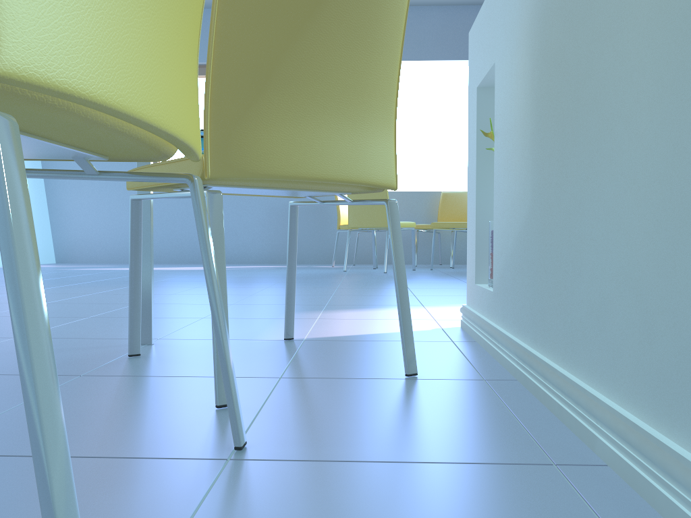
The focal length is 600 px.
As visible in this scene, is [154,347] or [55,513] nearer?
[55,513]

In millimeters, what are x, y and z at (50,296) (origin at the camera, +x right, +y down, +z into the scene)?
(-1242, 158, 2517)

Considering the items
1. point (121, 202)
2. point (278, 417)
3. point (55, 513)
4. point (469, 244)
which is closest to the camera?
point (55, 513)

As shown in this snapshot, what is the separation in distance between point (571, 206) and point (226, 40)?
1.78ft

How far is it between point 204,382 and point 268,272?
3445 mm

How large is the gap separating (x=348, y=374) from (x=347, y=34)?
0.58m

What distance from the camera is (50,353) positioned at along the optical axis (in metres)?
0.35

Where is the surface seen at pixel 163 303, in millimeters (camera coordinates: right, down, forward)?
(-679, 168, 2235)

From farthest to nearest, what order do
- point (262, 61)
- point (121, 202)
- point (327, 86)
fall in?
point (121, 202)
point (327, 86)
point (262, 61)

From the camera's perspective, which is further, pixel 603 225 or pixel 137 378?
pixel 137 378

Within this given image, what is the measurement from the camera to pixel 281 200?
5.89 m

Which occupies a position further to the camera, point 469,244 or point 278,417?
point 469,244

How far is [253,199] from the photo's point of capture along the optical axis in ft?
19.4

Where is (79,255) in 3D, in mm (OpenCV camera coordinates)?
(-2655, -30, 5984)

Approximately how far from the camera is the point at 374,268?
490cm

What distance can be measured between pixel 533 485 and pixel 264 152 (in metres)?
0.59

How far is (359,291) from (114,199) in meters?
4.00

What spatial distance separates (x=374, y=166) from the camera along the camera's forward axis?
3.40ft

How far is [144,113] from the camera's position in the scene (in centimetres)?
48

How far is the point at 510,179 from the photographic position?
3.73 ft

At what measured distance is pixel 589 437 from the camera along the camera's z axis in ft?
2.27

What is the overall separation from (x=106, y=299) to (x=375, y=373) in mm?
1674

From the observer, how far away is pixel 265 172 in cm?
91
